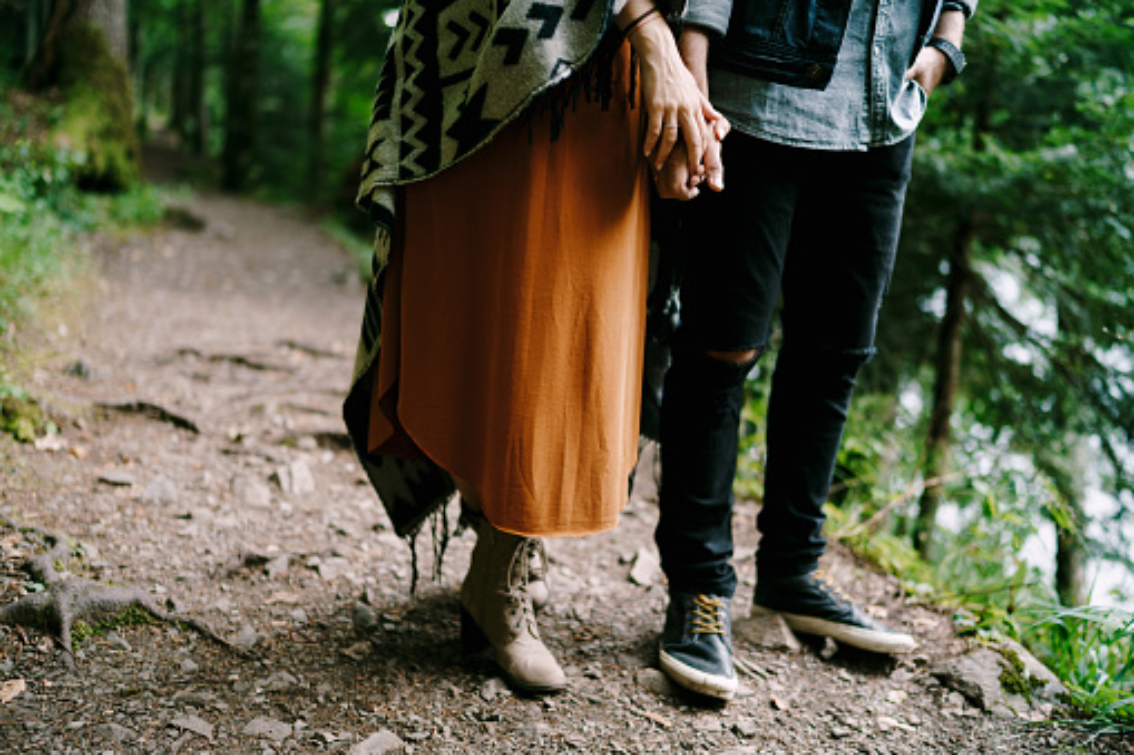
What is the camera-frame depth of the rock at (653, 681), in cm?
166.8
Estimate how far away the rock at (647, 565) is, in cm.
230.9
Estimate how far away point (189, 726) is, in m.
1.359
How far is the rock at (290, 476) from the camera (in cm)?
262.5
